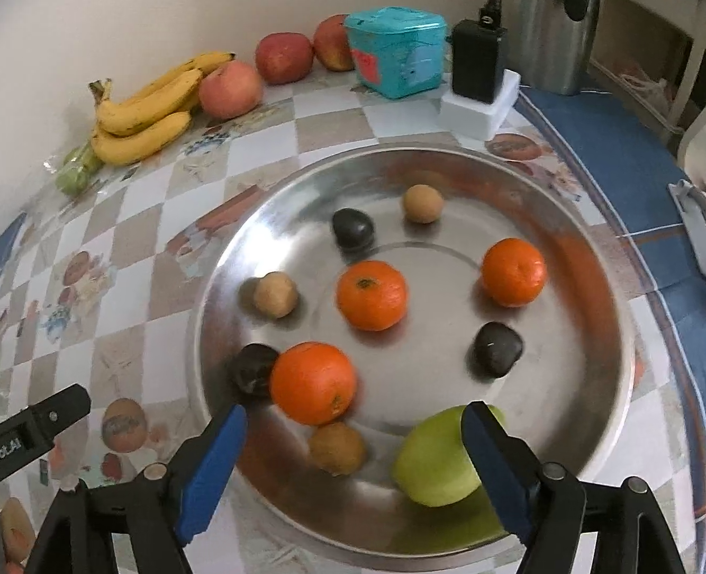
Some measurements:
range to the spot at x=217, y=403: 14 centimetres
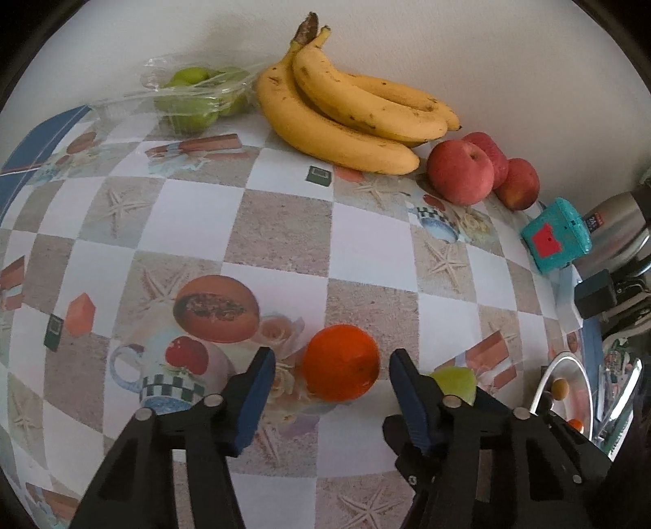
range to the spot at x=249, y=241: 15 centimetres
